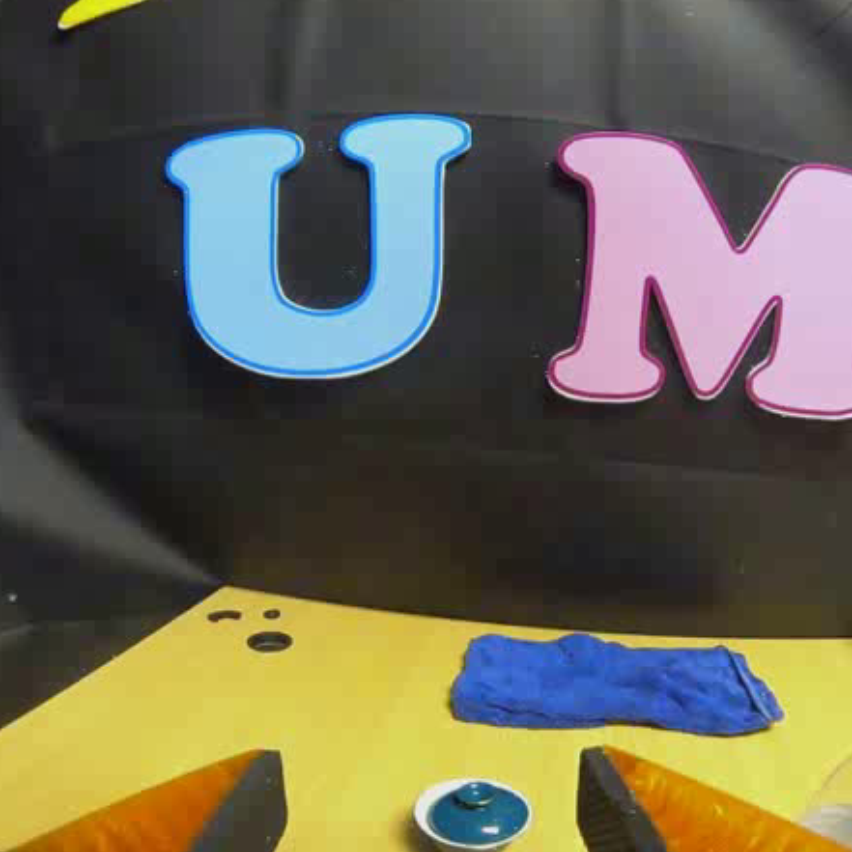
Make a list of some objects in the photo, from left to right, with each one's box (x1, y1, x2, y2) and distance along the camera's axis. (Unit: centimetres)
1. blue letter U: [166, 114, 469, 379]; 57.7 cm
2. blue cloth: [452, 634, 782, 734]; 63.3 cm

